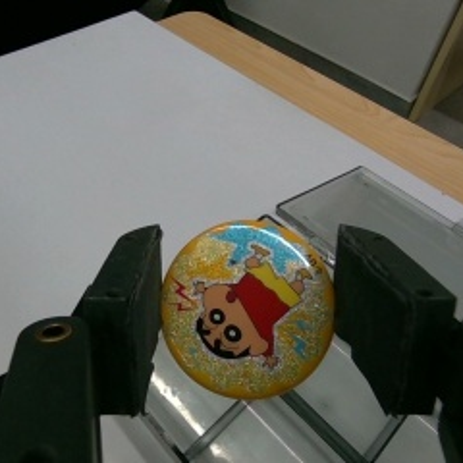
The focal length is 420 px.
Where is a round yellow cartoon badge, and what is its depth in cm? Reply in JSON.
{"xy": [247, 296], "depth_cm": 8.6}
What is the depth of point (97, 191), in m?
0.314
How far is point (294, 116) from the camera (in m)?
0.385
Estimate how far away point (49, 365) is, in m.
0.059
